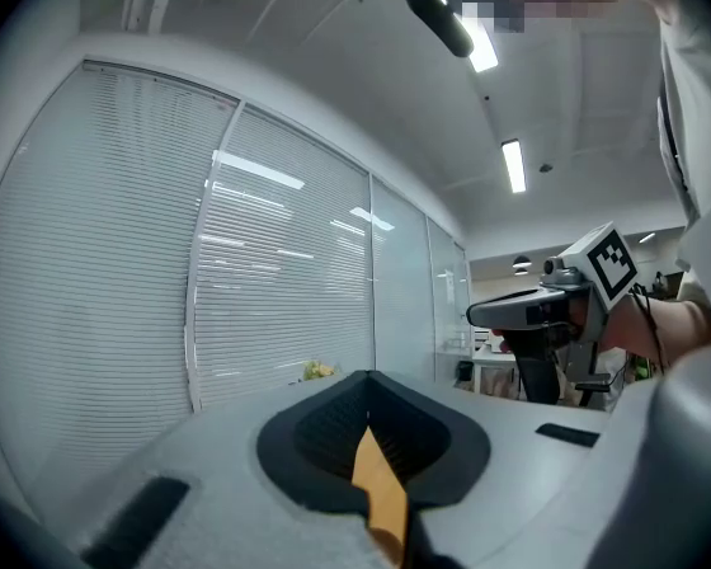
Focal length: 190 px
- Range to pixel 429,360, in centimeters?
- Roughly 195.1 centimeters.
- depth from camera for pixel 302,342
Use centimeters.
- 97.5 centimeters from the camera.
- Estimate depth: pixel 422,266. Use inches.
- Depth: 78.8 inches.
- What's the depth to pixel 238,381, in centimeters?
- The depth is 73.1 centimeters.
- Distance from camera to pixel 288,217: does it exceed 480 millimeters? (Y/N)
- Y
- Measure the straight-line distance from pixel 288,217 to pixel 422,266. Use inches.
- It comes to 59.1 inches.
